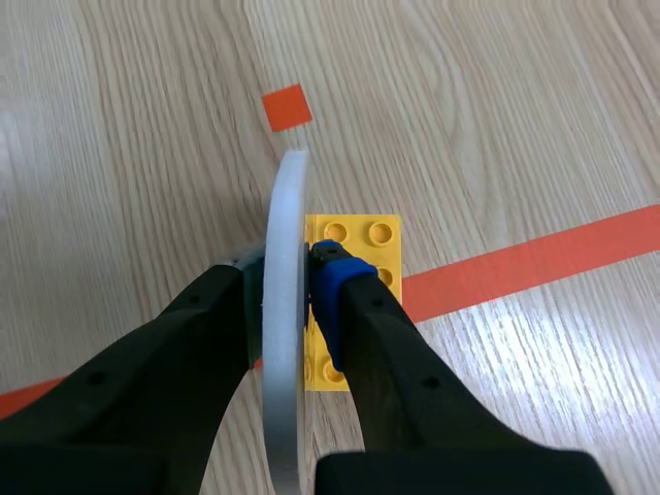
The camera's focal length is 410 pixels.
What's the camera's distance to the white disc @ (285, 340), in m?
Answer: 0.076 m
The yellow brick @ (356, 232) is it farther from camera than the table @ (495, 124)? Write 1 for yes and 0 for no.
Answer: 0
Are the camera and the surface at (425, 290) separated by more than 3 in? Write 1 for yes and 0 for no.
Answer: 1
